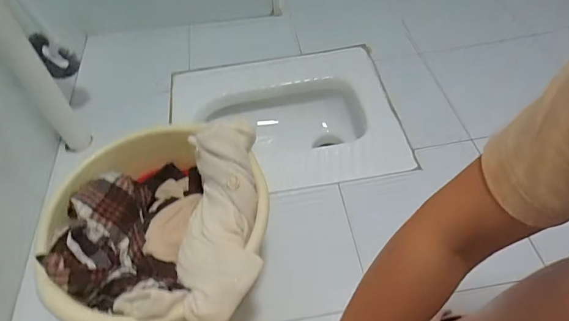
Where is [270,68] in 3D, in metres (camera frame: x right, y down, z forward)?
(-0.039, -0.249, 1.076)

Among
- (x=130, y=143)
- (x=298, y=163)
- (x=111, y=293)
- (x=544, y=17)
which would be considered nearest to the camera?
(x=111, y=293)

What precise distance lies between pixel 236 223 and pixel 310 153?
33.8cm

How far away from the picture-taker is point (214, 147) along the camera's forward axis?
1.901 ft

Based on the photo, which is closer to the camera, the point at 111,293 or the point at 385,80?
the point at 111,293

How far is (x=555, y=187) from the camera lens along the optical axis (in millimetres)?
248

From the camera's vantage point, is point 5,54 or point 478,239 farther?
point 5,54

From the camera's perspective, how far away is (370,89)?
1.043 m

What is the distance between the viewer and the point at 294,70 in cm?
109.5

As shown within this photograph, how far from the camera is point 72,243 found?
1.760 feet

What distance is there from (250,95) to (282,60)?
0.136m

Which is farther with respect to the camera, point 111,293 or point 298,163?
point 298,163

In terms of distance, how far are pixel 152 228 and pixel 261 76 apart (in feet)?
2.008

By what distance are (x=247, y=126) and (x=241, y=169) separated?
1.512 feet

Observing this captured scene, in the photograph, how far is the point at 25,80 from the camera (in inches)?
30.33

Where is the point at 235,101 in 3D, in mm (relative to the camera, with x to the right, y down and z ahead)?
(-126, -150, 1014)

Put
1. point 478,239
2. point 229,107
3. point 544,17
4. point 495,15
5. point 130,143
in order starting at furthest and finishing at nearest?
point 495,15, point 544,17, point 229,107, point 130,143, point 478,239

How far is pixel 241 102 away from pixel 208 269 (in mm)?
584

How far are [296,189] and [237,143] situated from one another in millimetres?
253

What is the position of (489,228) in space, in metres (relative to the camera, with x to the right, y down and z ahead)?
(0.158, 0.052, 0.304)

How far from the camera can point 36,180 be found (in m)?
0.799

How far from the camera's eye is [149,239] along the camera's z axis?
575mm

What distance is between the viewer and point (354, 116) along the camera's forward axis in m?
1.063
